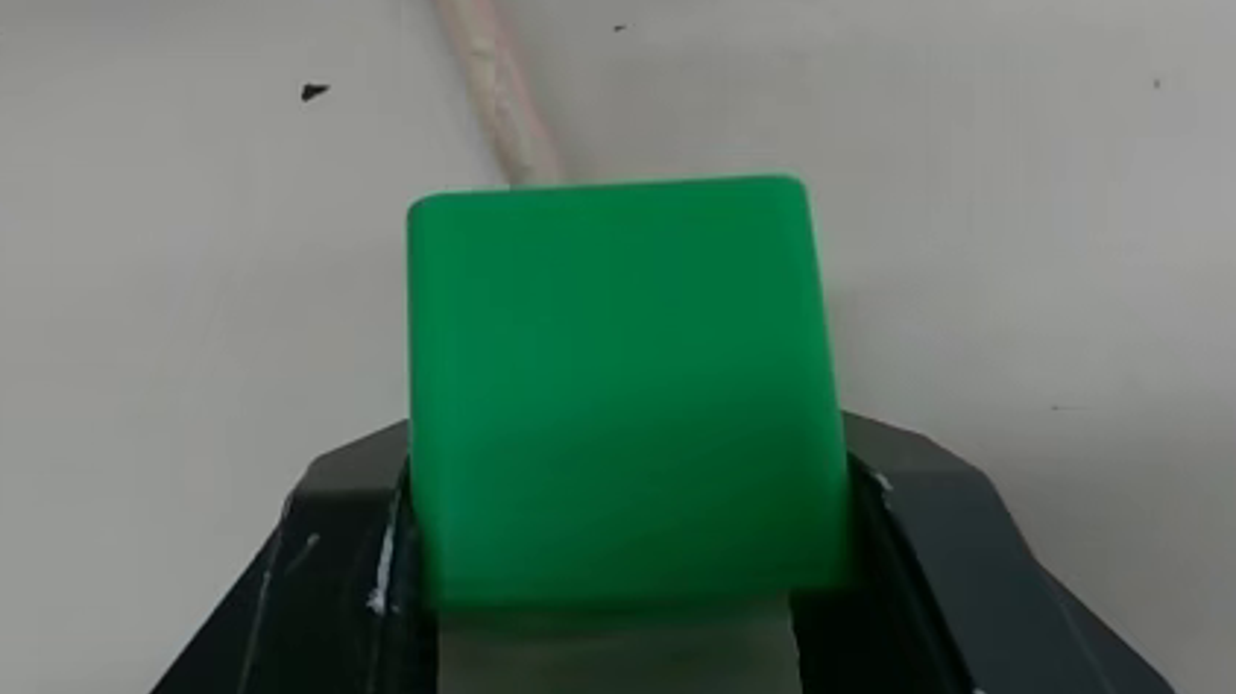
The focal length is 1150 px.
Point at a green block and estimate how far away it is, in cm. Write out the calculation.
Location: (628, 446)
Edges: (614, 185), (636, 606)
Size in the image = sqrt((636 - 614)^2 + (606 - 185)^2) = 422 px
True size: about 2.8 cm
Depth = focal length * true size / size in the image = 1150 * 2.8 / 422 = 7.6 cm
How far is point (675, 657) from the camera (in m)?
0.086
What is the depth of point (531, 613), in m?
0.072
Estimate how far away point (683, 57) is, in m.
0.107
